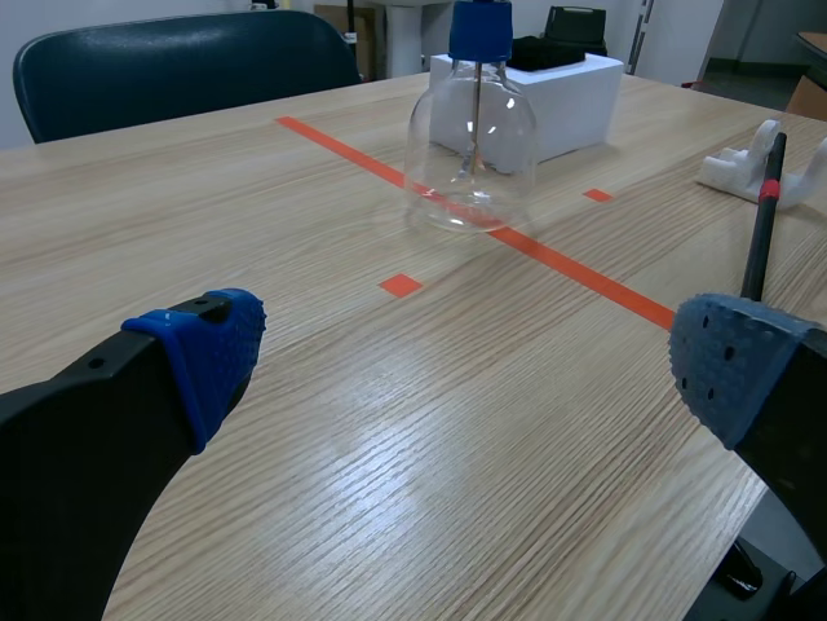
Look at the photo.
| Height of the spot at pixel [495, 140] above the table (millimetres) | 67 |
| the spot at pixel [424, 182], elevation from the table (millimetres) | 34 |
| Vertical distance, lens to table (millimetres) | 180 |
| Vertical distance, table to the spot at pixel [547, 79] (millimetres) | 76 |
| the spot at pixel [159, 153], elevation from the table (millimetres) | 0 |
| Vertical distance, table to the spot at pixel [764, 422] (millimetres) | 116 |
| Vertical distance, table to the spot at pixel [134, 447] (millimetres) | 114 |
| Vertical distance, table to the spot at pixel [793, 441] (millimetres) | 117 |
